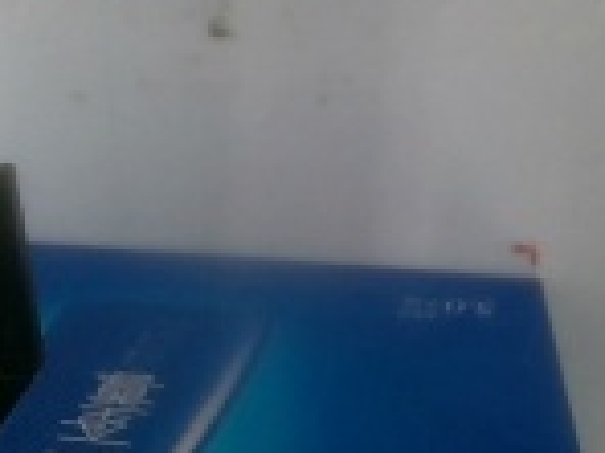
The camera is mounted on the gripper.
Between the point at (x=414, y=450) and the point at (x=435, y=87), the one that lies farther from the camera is the point at (x=435, y=87).
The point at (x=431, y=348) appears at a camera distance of twenty-seven centimetres.
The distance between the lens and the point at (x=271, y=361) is twenty-seven centimetres.
